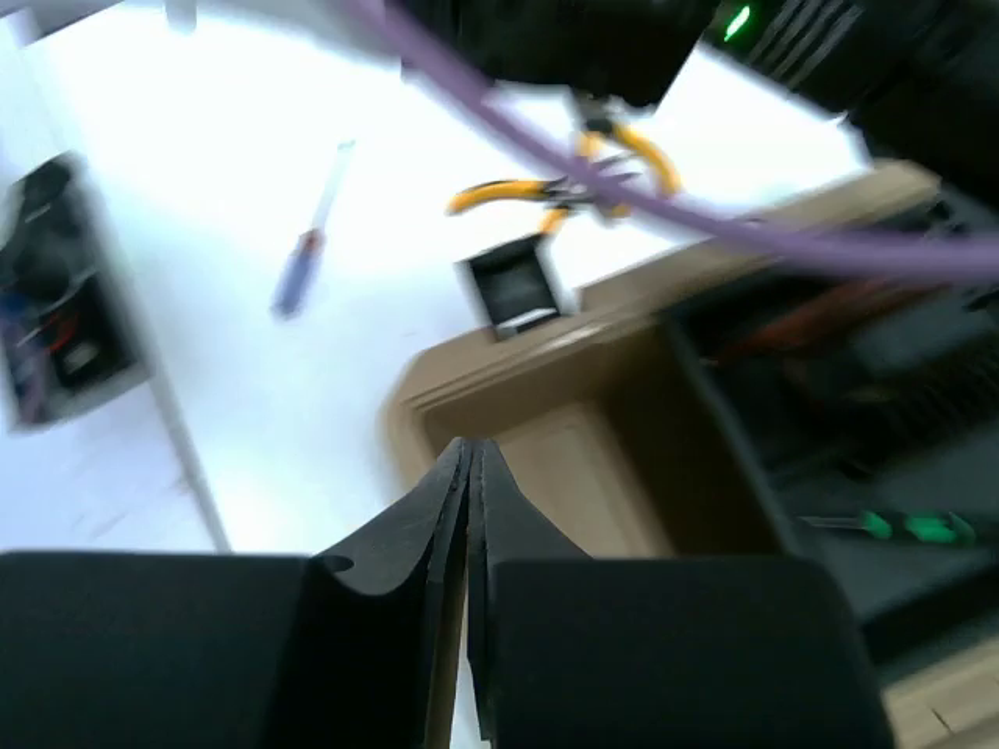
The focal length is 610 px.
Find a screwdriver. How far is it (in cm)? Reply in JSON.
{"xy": [303, 261], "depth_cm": 51.9}
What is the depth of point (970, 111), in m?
0.15
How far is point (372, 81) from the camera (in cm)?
55.9
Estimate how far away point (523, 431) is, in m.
0.47
